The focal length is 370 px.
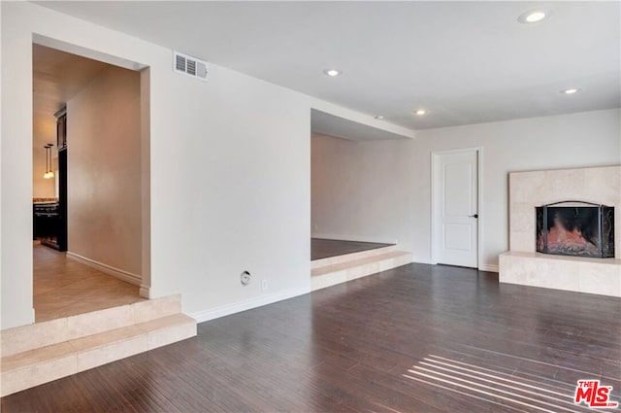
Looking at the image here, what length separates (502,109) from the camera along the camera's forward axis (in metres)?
5.64

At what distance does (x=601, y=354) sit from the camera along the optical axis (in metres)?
3.00

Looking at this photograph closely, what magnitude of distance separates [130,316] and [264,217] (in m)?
1.81

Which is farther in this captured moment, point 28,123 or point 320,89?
point 320,89

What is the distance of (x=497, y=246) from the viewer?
6539 mm

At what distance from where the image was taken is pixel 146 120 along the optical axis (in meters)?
3.45

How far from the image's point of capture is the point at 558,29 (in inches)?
120

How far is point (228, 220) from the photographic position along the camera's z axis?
406cm

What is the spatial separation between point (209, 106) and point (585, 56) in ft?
12.5

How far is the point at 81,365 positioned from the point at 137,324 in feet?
1.96

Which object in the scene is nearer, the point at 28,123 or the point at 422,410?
the point at 422,410

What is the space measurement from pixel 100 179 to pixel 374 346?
398cm

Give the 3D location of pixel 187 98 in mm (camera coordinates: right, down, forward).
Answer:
(-1236, -1085, 3686)

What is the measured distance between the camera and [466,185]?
697cm

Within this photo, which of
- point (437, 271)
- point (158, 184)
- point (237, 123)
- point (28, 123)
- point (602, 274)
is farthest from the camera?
point (437, 271)

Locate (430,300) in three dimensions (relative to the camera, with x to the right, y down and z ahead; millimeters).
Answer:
(1519, 1193, 4641)

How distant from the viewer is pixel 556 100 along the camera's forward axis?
5125mm

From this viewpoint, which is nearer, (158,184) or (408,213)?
(158,184)

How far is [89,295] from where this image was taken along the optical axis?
3.51m

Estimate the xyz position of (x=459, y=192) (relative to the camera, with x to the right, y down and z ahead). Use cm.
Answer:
(287, -26, 705)

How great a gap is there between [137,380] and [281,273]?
2319mm

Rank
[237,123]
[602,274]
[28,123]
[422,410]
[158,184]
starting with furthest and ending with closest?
[602,274], [237,123], [158,184], [28,123], [422,410]

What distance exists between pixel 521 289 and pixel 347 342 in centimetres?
337
